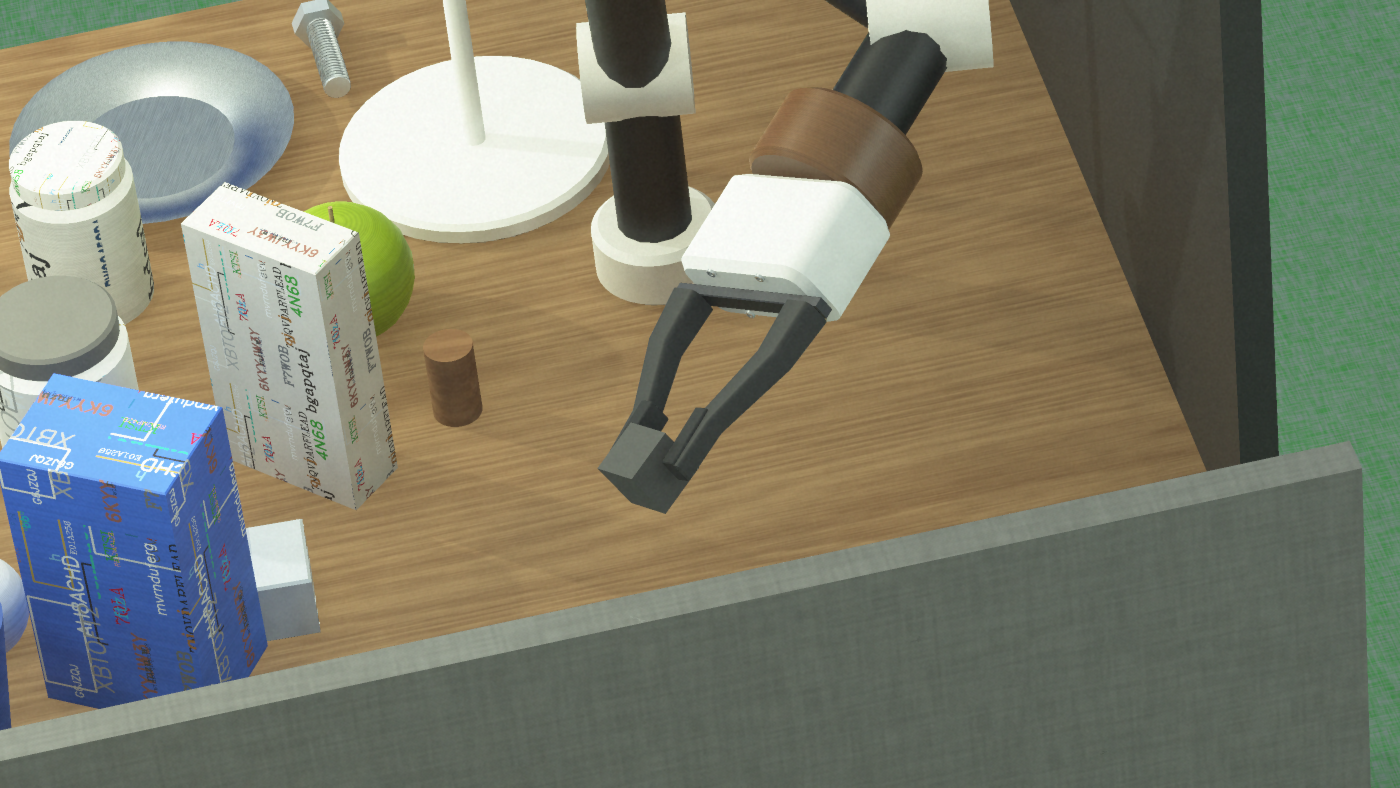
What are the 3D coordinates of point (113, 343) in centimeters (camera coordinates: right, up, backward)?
(-30.1, 2.6, -320.9)

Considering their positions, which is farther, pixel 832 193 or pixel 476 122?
pixel 476 122

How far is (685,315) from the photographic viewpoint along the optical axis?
293.7 cm

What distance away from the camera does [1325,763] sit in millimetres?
3045

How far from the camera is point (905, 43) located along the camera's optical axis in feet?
9.690

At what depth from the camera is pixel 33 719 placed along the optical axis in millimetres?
3155

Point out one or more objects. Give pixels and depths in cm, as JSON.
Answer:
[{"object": "box", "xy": [130, 544], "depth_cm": 306.0}, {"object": "cylinder", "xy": [452, 377], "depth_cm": 326.9}]

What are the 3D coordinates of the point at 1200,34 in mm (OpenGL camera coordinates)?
(239, 172, -2985)

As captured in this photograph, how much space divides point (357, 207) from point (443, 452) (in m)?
0.147

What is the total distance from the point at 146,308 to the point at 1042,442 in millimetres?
505

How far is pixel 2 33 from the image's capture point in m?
4.847

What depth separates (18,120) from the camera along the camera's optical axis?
3.495 metres

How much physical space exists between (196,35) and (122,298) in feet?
0.843

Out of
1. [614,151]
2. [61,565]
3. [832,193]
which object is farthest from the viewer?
[614,151]

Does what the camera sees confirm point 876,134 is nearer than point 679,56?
Yes

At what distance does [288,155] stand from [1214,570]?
741 millimetres

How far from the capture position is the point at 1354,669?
9.867 feet

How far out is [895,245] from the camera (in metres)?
3.370
